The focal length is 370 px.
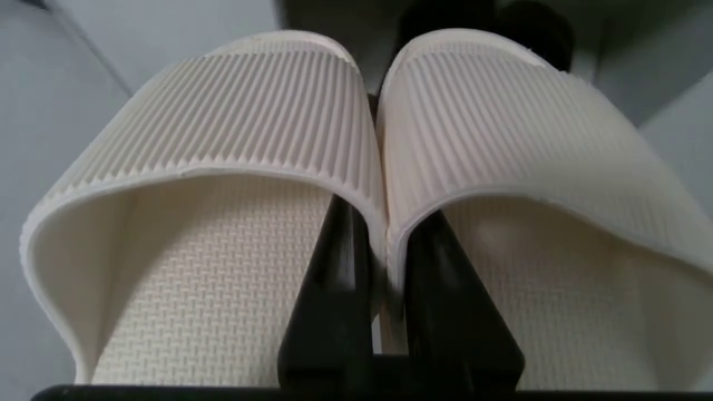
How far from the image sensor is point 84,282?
114 millimetres

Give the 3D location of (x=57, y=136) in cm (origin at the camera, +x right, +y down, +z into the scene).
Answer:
(-68.2, -14.1, 83.4)

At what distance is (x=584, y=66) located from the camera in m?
0.416

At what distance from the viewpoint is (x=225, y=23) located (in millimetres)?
308

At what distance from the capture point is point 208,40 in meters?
0.338

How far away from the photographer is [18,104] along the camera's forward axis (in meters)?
0.876

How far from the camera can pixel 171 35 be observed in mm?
354

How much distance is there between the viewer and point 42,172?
808 mm

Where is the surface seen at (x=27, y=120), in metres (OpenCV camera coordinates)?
(-0.771, -0.181, 0.857)

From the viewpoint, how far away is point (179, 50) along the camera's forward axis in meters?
0.370

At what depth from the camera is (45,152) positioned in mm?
823
